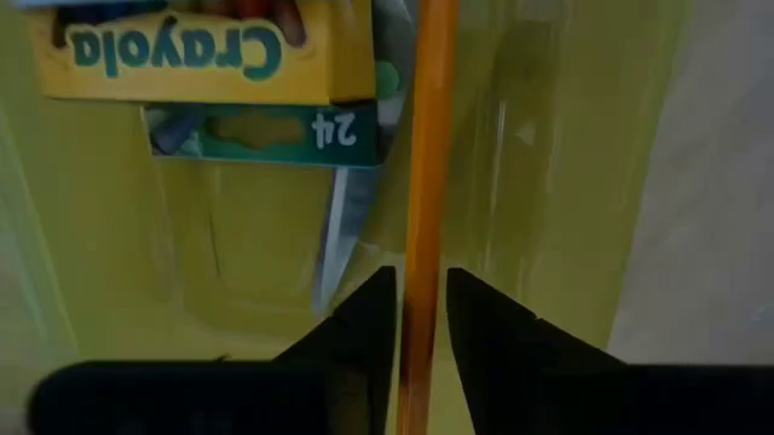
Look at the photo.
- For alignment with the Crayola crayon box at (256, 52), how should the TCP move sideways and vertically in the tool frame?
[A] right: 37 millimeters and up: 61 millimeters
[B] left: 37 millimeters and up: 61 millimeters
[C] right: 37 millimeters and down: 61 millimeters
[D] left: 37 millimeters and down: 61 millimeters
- B
